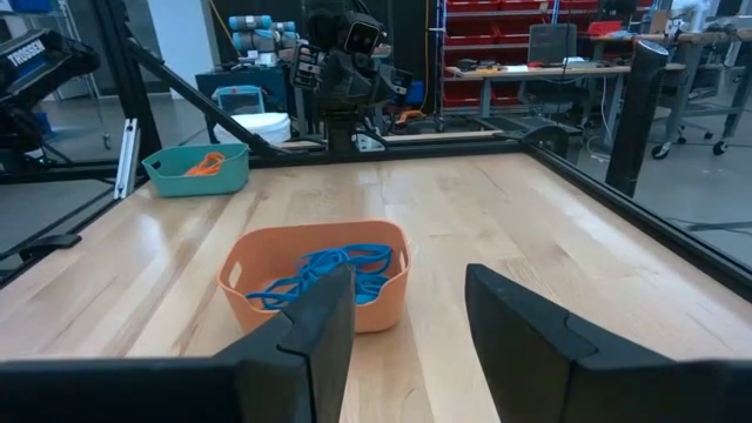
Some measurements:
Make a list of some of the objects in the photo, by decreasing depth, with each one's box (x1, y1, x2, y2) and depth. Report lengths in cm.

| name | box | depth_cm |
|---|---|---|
| red storage bin | [443, 81, 482, 107] | 350.1 |
| red storage bin | [491, 82, 519, 106] | 348.9 |
| red storage bin | [497, 19, 539, 43] | 344.5 |
| red storage bin | [445, 21, 498, 46] | 341.2 |
| black office chair | [518, 24, 589, 114] | 311.7 |
| wooden desk | [590, 29, 752, 45] | 287.8 |
| orange rope | [186, 152, 226, 176] | 66.2 |
| teal plastic basket | [142, 143, 249, 197] | 65.3 |
| wooden desk | [0, 154, 752, 423] | 40.4 |
| blue rope | [246, 244, 392, 310] | 35.2 |
| orange plastic basket | [217, 220, 410, 333] | 35.2 |

